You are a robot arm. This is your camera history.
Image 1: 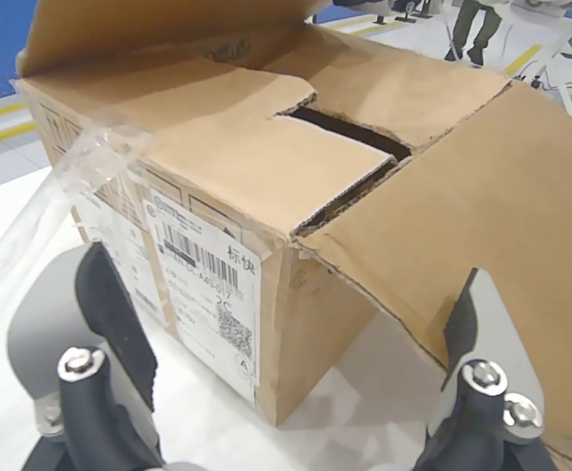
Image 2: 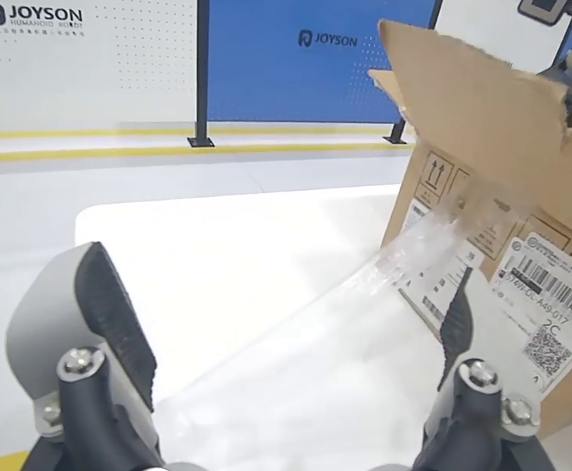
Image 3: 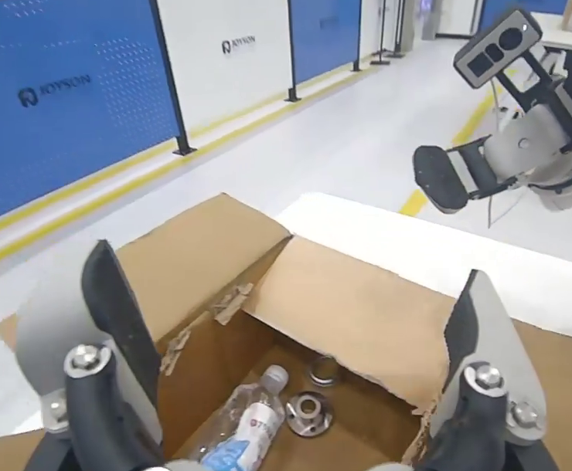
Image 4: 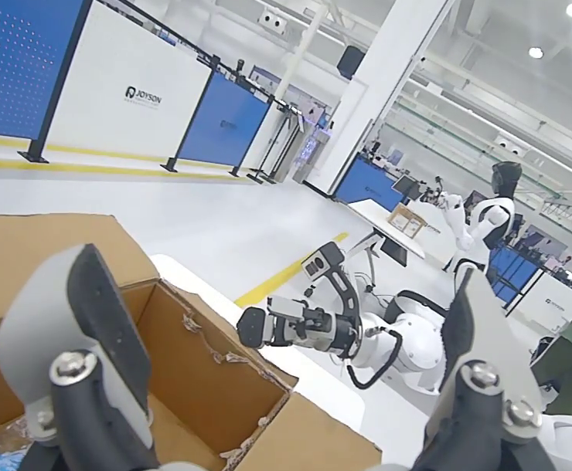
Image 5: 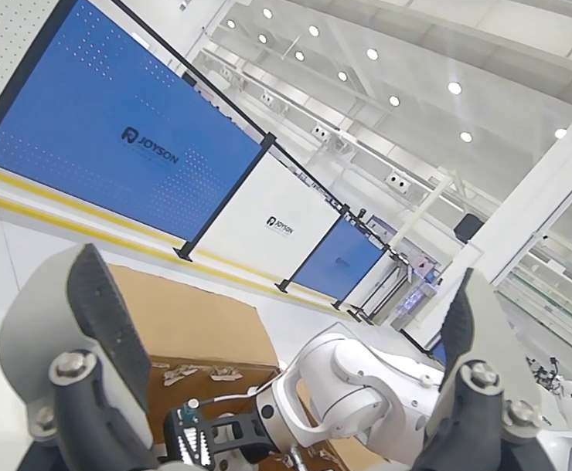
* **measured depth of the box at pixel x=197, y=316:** 20.2 inches.
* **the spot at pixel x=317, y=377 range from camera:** 16.2 inches.
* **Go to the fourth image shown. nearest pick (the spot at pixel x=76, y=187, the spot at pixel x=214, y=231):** The spot at pixel x=76, y=187.
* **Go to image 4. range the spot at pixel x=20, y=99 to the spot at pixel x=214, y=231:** 60.5 inches.
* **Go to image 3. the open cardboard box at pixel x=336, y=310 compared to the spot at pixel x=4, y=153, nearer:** The open cardboard box at pixel x=336, y=310.
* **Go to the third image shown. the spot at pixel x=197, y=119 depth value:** 107.3 inches.
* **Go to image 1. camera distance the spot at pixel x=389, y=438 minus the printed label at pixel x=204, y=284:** 1.5 inches.
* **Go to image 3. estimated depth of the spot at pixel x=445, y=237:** 28.4 inches.
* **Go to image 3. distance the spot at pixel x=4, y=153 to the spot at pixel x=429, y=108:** 125.1 inches.
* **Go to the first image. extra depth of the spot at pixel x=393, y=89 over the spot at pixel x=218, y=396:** 3.0 inches.
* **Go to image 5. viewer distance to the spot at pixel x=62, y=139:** 76.7 inches.
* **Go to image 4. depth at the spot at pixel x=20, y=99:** 80.9 inches.
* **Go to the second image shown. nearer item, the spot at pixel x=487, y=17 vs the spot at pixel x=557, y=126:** The spot at pixel x=557, y=126.
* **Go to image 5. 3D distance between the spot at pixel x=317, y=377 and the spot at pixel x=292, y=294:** 149.7 inches.
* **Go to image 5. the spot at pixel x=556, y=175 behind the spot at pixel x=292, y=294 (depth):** 85.4 inches.
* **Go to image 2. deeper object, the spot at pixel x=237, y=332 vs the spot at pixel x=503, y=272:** The spot at pixel x=237, y=332.
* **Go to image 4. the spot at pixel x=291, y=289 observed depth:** 112.2 inches.
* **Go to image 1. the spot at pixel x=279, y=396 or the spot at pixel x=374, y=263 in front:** The spot at pixel x=374, y=263.
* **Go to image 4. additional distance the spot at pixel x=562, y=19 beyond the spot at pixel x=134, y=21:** 173.2 inches.
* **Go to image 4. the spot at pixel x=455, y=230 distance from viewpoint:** 99.9 inches.
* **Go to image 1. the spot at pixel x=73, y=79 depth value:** 9.4 inches.
